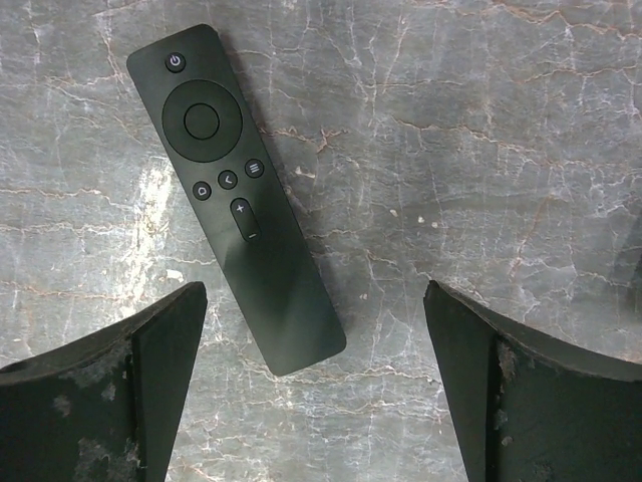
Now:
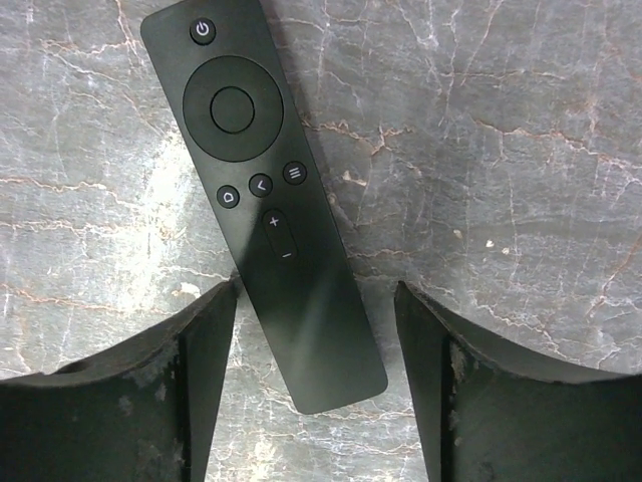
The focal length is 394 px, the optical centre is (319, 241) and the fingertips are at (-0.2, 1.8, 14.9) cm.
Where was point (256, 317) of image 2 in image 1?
[233, 295]
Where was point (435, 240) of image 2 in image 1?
[376, 219]
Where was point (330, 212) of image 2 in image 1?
[287, 201]
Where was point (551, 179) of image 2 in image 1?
[463, 163]
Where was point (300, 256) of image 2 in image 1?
[264, 237]
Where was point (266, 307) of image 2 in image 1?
[238, 283]
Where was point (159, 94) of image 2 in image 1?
[143, 114]
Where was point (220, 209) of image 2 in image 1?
[195, 201]
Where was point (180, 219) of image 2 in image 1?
[163, 215]
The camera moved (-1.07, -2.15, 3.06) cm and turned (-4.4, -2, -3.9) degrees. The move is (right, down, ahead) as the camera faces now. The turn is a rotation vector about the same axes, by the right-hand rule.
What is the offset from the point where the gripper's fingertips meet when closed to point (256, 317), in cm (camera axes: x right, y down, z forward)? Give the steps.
Same point in image 1: (233, 295)
Lens distortion: small
Without the rotation = (233, 295) rotated by (4.4, 2, 3.9) degrees = (245, 259)
Shift in y = 259 − 317 = -58 px
Pixels from centre = 259 − 241 = 18 px
Depth = (focal length × move down − pixels from centre × move ahead) / shift = (394 × (-2.15) − 18 × 3.06) / (-58) = (-847.1 − 55.08) / (-58) = -902.18 / (-58) = 15.6 cm
Right of the camera = (x − centre x) × depth / focal length = (256 − 319) × 15.6 / 394 = -2.5 cm
Down from the camera = (y − centre y) × depth / focal length = (317 − 241) × 15.6 / 394 = 3.0 cm
From the fingertips = (right, down, depth) − fingertips = (-2.5, 3.0, 15.6) − (-0.2, 1.8, 14.9) = (-2.3, 1.2, 0.7) cm
Would closing now pinch that exact spot? maybe
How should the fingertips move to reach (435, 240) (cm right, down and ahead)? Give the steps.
Same point in image 1: (376, 219)
Lens distortion: small
Without the rotation = (376, 219) rotated by (4.4, 2, 3.9) degrees = (393, 193)
Shift in y = 193 − 240 = -47 px
Pixels from centre = 193 − 241 = -48 px
Depth = (focal length × move down − pixels from centre × move ahead) / shift = (394 × (-2.15) − (-48) × 3.06) / (-47) = (-847.1 − (-146.88)) / (-47) = -700.22 / (-47) = 14.9 cm
Right of the camera = (x − centre x) × depth / focal length = (435 − 319) × 14.9 / 394 = 4.4 cm
Down from the camera = (y − centre y) × depth / focal length = (240 − 241) × 14.9 / 394 = 0.0 cm
From the fingertips = (right, down, depth) − fingertips = (4.4, 0.0, 14.9) − (-0.2, 1.8, 14.9) = (4.6, -1.8, 0.0) cm
Would closing now pinch that exact spot? maybe
